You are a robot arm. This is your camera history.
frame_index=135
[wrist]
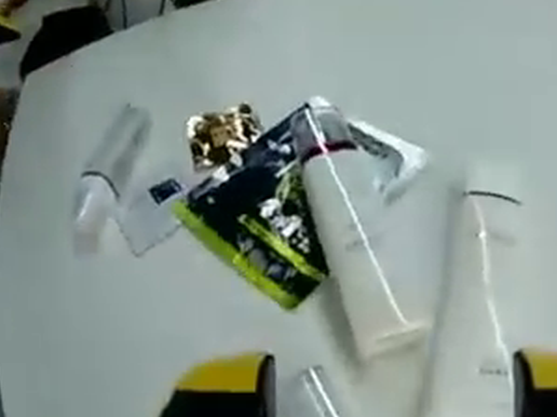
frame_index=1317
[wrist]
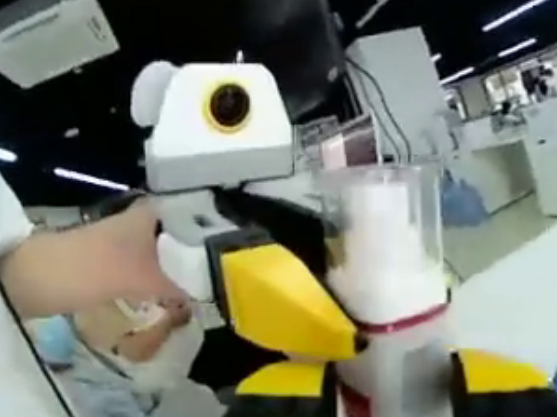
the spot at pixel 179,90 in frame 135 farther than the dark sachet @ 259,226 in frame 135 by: 12.2 centimeters
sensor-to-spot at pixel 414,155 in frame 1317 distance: 425.9 centimeters
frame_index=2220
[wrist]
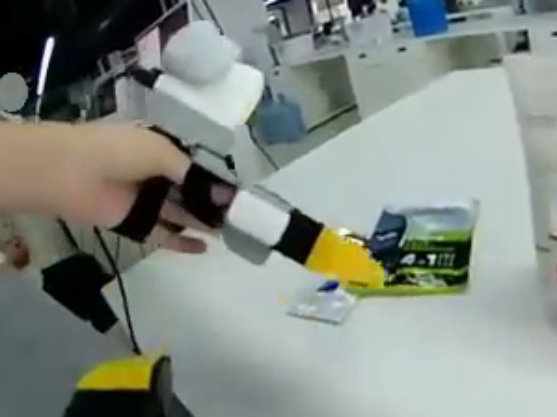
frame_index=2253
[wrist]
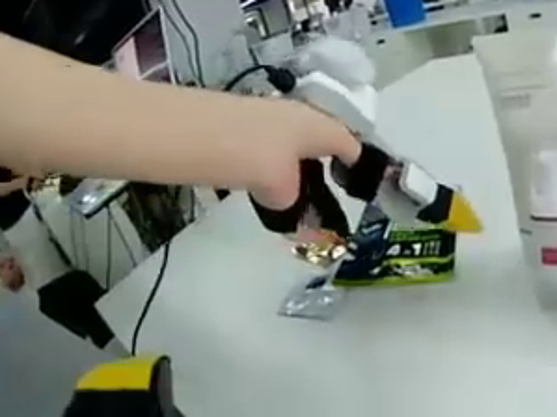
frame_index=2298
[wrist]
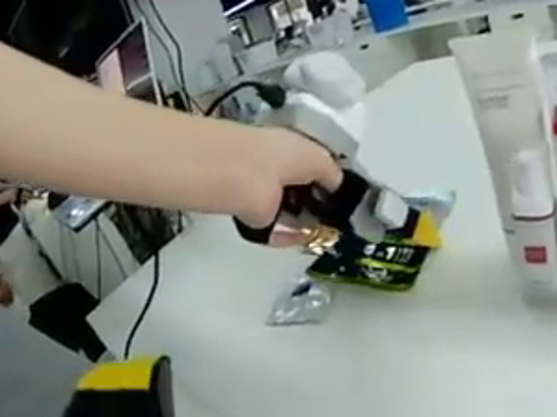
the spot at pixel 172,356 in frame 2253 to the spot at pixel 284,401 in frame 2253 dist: 15.8 centimeters
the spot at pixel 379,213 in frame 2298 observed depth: 29.3 centimeters
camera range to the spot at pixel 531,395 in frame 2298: 17.8 centimeters
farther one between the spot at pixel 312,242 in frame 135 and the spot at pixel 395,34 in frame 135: The spot at pixel 395,34 in frame 135
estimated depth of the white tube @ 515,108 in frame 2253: 21.5 centimeters
